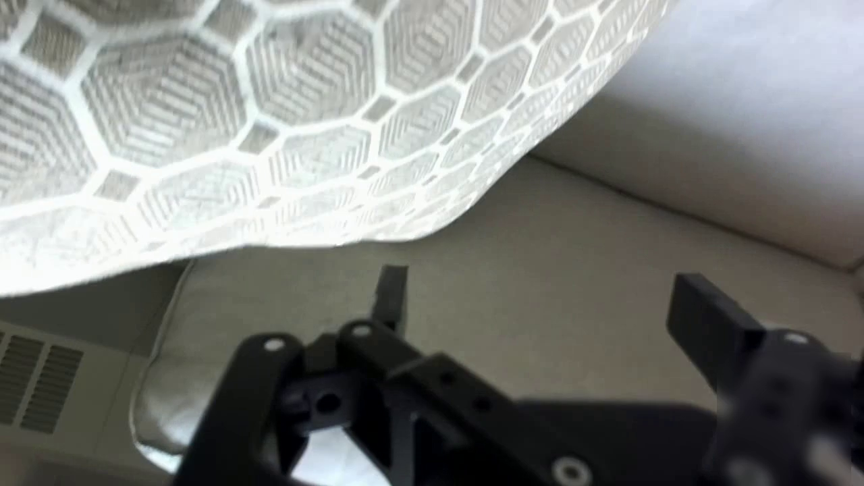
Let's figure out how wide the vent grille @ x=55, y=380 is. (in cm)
4.4 centimeters.

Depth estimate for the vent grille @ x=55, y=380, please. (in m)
0.706 meters.

